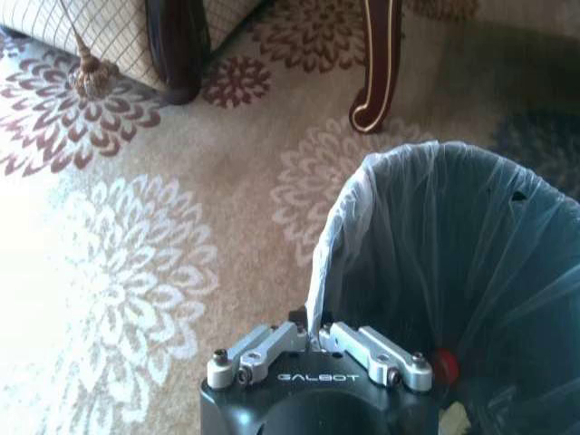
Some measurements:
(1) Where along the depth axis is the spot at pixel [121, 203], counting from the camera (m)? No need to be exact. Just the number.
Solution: 0.66
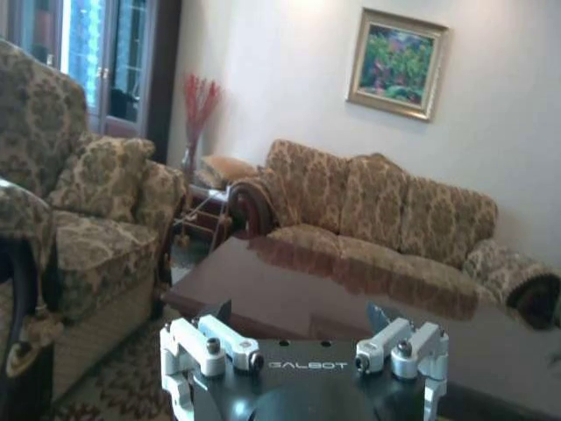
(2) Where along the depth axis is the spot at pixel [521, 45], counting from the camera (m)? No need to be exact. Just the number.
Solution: 2.47
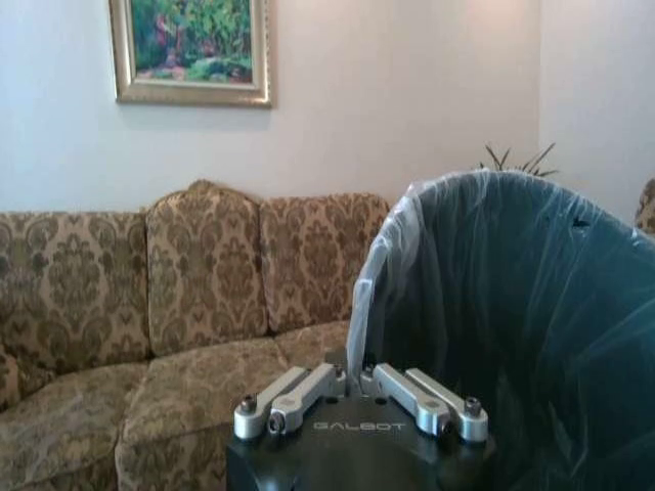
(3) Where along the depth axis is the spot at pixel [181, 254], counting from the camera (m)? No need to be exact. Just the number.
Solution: 1.54
